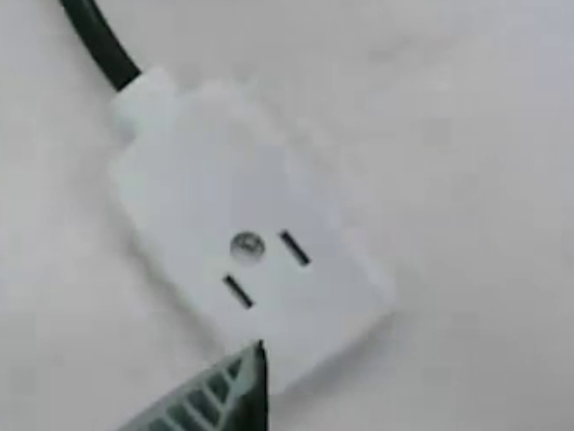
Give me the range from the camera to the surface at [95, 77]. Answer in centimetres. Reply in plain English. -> Maybe 15.7 centimetres.
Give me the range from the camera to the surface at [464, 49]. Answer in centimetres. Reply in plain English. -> Maybe 14.7 centimetres.
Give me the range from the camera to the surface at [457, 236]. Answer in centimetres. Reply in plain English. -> Maybe 15.3 centimetres.
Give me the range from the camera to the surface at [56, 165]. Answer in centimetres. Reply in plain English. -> Maybe 16.1 centimetres.
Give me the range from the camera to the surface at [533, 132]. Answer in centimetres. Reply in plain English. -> Maybe 14.8 centimetres.
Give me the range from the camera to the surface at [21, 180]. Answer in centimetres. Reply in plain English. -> Maybe 16.3 centimetres.
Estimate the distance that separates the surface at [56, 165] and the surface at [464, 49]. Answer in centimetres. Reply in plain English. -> Just about 8.4 centimetres.
